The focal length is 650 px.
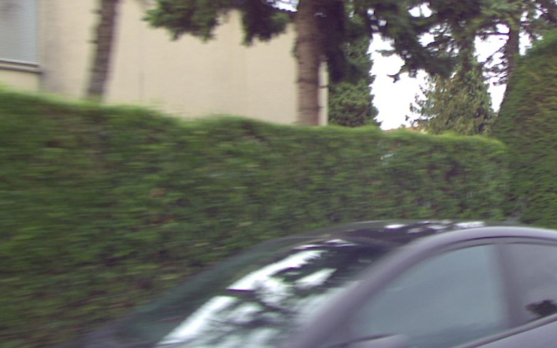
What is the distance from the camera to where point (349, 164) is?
6449 mm

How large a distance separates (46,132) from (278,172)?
1951 mm

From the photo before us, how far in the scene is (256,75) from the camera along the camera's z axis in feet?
55.3

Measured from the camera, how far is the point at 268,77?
17.0 metres

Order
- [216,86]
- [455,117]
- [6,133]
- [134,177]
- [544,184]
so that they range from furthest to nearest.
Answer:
[455,117] → [216,86] → [544,184] → [134,177] → [6,133]

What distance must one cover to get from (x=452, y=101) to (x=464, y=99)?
1251 millimetres

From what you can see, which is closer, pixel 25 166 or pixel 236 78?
pixel 25 166

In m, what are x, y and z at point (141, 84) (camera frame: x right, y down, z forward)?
(-2.97, -1.91, 15.38)

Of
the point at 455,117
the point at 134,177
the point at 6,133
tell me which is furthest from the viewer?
the point at 455,117

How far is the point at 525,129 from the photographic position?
9.59 meters

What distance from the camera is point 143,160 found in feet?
17.7

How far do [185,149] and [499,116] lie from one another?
6.31 metres

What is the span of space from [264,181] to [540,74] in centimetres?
593

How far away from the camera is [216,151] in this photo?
580 cm

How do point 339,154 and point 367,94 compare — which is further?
point 367,94

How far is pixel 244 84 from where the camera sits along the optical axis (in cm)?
1668

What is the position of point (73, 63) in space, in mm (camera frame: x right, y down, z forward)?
(-4207, -2205, 14682)

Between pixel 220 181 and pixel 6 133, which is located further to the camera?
pixel 220 181

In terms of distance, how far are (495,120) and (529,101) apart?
900 millimetres

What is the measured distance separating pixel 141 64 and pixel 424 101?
24467 millimetres

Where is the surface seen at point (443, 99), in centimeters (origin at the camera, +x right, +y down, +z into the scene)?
(967, -423, 3727)

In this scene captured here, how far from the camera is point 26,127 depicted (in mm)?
5001

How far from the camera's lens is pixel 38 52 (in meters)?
14.5
